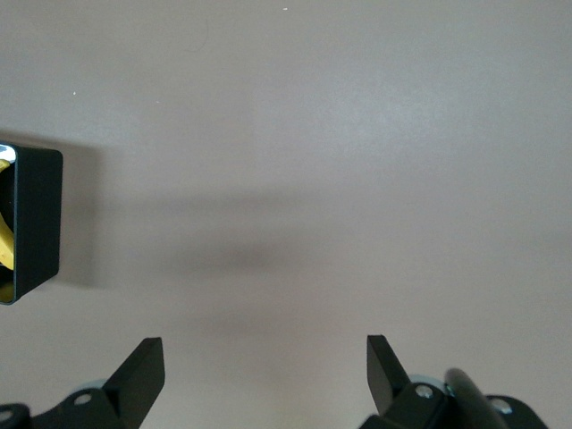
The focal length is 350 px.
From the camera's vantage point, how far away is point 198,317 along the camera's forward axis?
60.7cm

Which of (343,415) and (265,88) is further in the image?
(343,415)

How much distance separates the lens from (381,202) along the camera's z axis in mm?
545

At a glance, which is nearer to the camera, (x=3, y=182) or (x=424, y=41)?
(x=424, y=41)

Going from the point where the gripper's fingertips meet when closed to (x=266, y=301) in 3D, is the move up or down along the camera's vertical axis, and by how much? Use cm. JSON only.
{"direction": "down", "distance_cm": 8.7}

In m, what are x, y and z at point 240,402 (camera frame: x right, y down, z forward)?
(-0.087, 0.344, 0.633)

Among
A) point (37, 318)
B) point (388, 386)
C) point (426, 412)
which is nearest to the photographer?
point (426, 412)

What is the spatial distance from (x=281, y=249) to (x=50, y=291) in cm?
42.9

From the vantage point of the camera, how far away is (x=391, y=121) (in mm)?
521

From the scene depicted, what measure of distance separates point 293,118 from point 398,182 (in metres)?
0.190

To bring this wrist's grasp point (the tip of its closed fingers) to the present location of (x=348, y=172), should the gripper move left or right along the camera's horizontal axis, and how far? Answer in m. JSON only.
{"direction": "right", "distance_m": 0.104}

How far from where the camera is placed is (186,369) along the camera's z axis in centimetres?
62.8

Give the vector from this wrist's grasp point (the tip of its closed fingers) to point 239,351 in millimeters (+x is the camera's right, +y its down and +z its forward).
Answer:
(-77, 182, 449)

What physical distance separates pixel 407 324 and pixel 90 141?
1.992ft

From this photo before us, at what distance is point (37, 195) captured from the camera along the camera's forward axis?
51.9 centimetres

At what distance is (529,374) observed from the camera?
57.8 centimetres

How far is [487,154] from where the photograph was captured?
0.519m

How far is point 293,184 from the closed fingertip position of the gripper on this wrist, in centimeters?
40.2

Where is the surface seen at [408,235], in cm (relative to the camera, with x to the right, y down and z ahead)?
(19.2, 3.1, 55.1)

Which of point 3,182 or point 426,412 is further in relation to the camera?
point 3,182

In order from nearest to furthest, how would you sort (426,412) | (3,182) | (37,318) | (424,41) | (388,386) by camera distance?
(426,412) → (388,386) → (424,41) → (3,182) → (37,318)

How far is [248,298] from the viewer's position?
23.33 inches

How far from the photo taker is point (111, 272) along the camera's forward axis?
23.79 inches

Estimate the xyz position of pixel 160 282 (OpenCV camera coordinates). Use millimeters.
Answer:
(-223, 117, 600)

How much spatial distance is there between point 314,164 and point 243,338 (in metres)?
0.326

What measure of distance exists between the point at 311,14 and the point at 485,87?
0.906ft

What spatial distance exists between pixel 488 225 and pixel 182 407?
0.627 m
